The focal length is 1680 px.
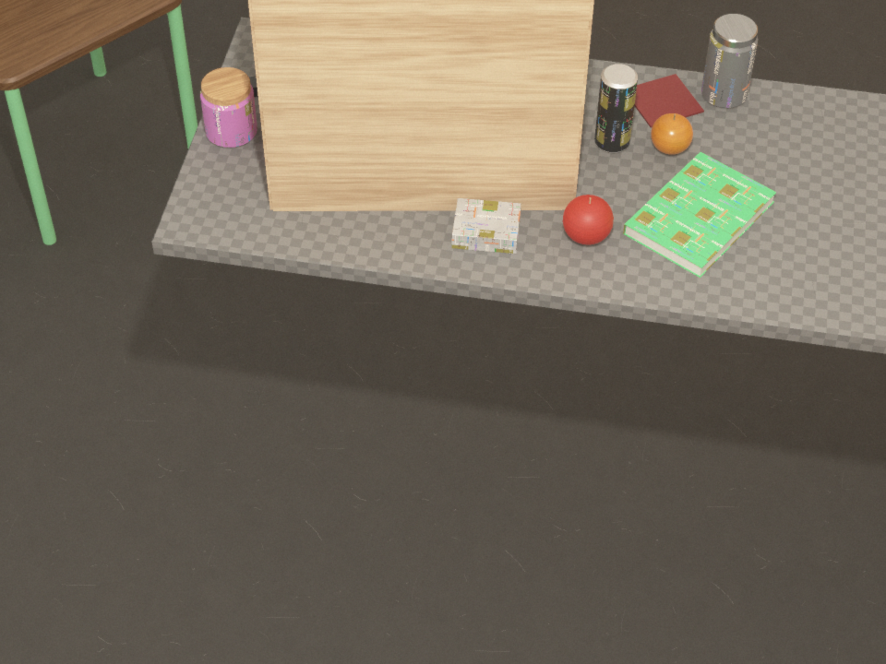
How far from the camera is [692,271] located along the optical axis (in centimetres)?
234.6

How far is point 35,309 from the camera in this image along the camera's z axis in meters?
3.436

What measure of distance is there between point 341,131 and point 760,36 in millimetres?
1972

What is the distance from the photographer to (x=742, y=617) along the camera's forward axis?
2.977 m

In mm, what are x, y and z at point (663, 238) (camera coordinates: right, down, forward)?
(310, -132, 2360)

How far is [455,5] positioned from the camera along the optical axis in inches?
84.17

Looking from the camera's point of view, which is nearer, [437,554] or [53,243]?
[437,554]

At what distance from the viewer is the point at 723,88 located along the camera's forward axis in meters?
2.530

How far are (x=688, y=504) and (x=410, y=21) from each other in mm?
1313

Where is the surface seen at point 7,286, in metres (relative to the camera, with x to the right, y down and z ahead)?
(-0.901, -0.095, 3.476)

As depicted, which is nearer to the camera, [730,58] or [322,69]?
[322,69]

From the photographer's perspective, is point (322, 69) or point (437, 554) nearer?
point (322, 69)

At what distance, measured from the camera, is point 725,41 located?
8.097ft

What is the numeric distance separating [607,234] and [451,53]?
354 millimetres

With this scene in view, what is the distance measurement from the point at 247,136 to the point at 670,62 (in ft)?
5.577

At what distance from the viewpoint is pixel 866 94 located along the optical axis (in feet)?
8.489

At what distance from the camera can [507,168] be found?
2.359 metres

